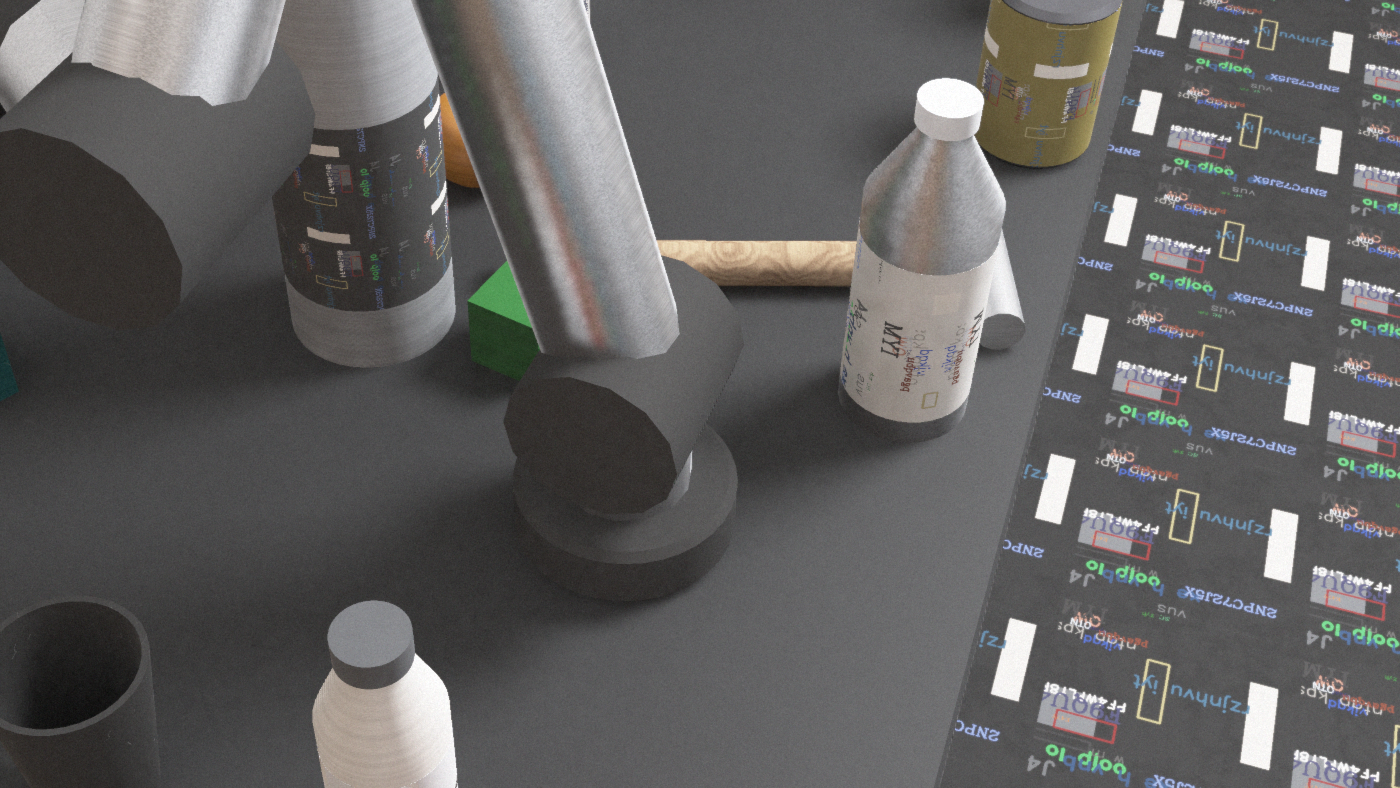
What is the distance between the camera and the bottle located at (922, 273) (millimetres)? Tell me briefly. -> It's 869 mm away.
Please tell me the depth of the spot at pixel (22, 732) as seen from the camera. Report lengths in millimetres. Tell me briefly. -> About 701 mm.
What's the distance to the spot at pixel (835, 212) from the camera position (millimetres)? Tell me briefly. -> About 1079 mm from the camera.
